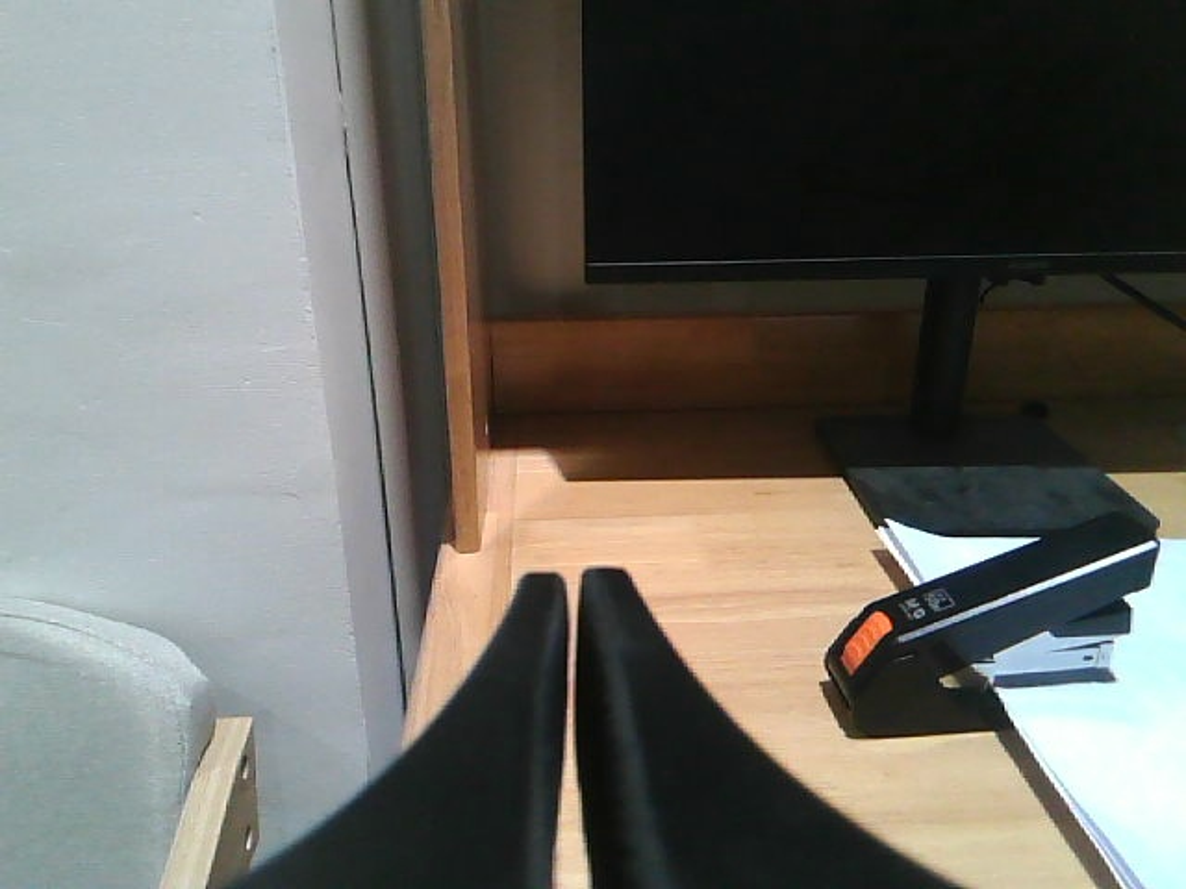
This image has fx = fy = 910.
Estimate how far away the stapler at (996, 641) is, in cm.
38.0
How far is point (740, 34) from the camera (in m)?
0.503
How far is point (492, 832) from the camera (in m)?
0.064
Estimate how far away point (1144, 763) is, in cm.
36.3
